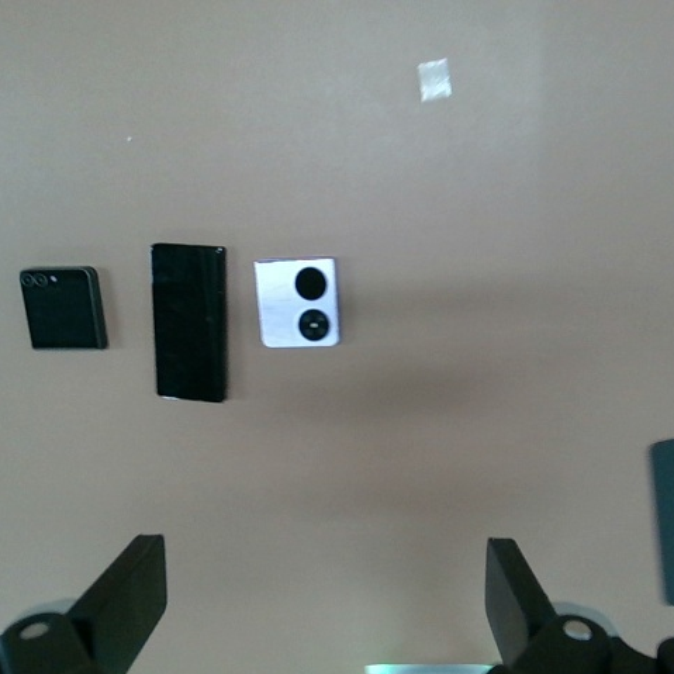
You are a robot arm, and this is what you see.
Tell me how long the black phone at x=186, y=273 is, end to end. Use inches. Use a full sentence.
The longest measurement of the black phone at x=186, y=273 is around 6.1 in.

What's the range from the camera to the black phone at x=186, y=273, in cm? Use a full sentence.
In camera coordinates, the black phone at x=186, y=273 has a depth of 52.0 cm.

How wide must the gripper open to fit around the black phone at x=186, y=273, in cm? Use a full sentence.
Edge to edge, the black phone at x=186, y=273 spans 7.3 cm.

